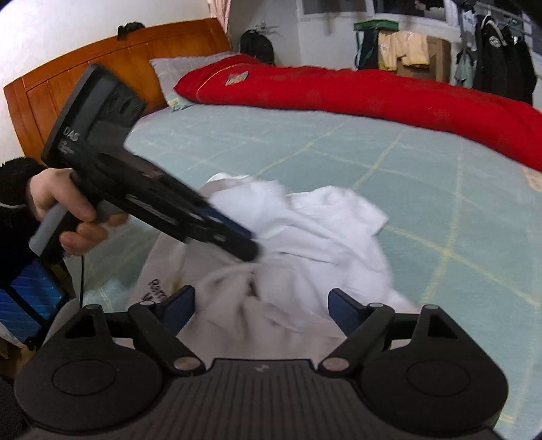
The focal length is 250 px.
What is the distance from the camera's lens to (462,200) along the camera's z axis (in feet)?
0.994

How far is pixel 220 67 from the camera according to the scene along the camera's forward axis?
1037mm

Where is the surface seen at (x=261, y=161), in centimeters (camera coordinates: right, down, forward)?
(-1.4, -13.7, 46.3)

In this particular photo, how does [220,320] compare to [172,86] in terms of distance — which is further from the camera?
[172,86]

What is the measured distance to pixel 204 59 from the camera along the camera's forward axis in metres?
1.219

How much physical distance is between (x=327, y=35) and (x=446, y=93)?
1990 mm

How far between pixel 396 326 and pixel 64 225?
8.83 inches

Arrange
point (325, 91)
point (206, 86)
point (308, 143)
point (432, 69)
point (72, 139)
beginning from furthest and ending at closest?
1. point (432, 69)
2. point (206, 86)
3. point (325, 91)
4. point (308, 143)
5. point (72, 139)

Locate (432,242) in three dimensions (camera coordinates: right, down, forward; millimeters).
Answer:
(197, 10, 256)

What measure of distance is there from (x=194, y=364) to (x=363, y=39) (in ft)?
6.579

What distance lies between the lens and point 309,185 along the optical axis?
0.377m

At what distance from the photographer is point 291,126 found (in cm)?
61.1

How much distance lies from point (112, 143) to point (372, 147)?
1.541 feet

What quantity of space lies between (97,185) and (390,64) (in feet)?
5.993

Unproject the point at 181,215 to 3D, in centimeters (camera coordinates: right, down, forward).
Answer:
(-5.3, -1.2, 14.6)

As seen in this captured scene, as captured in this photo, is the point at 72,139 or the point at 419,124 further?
the point at 419,124

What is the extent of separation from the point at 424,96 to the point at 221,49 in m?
1.415

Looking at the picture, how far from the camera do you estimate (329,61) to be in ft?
6.444

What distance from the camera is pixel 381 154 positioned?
435mm

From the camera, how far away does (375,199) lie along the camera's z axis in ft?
1.081

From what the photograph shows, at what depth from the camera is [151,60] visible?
1.027 meters

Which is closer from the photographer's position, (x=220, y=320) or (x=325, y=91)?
(x=220, y=320)

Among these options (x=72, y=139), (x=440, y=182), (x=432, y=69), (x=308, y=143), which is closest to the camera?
(x=72, y=139)
